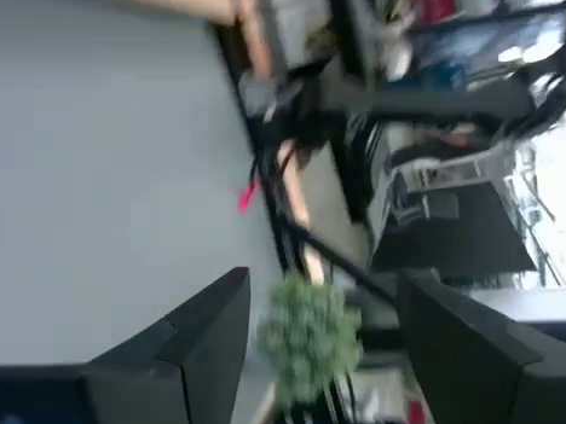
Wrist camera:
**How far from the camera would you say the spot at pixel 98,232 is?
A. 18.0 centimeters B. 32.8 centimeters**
B.

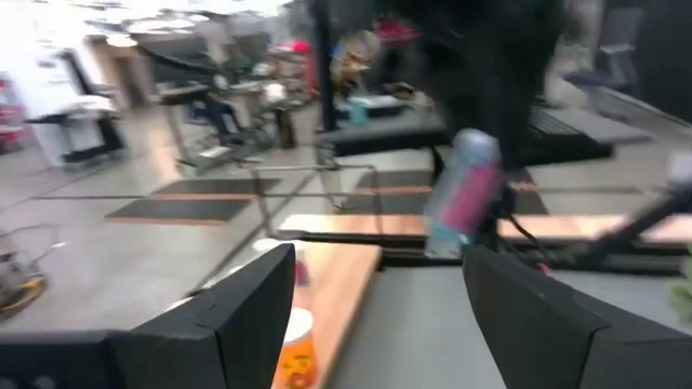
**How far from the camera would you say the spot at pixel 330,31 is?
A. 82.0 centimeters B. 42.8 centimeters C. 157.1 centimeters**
A.

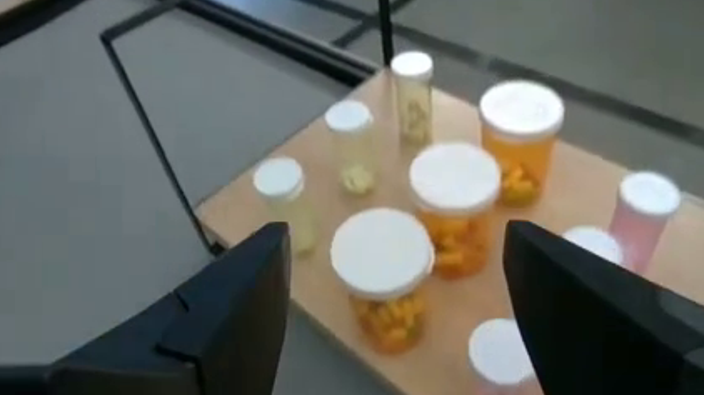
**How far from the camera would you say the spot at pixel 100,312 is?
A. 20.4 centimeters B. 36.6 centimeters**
B.

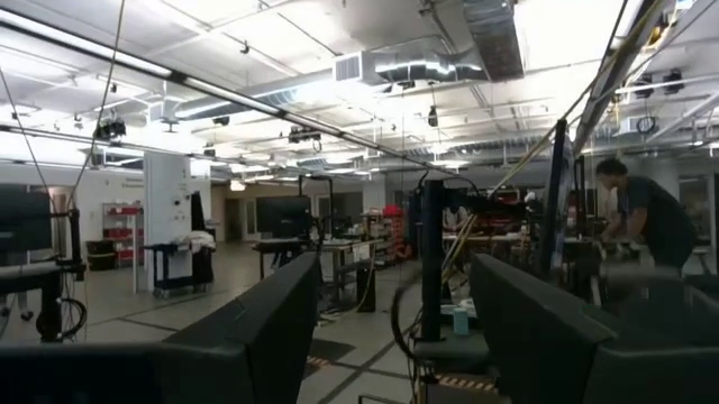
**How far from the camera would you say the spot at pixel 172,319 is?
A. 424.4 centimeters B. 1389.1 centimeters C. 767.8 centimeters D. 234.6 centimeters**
A.

